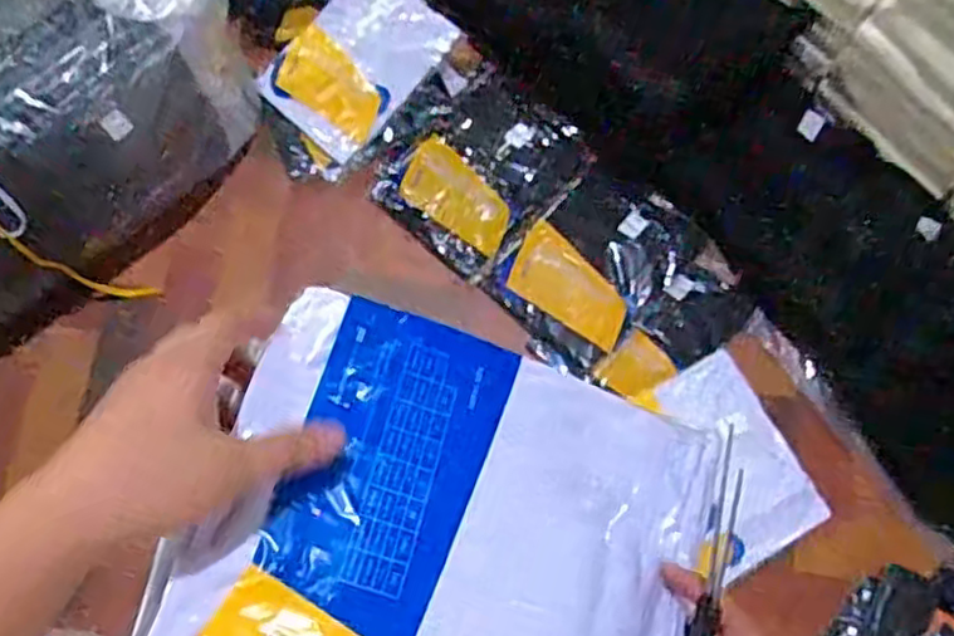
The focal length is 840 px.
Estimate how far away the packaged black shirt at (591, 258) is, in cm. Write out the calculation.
Endpoints: (670, 205), (535, 340)
Real size ≈ 25.6 cm
Apparent size = √((670 − 535)² + (340 − 205)²) = 191 px
Distance = focal length × real size / apparent size = 840 × 25.6 / 191 = 112.6 cm
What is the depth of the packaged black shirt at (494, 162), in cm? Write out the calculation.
Endpoints: (531, 100), (413, 234)
Real size ≈ 24.9 cm
Apparent size = √((531 − 413)² + (234 − 100)²) = 179 px
Distance = focal length × real size / apparent size = 840 × 24.9 / 179 = 116.8 cm
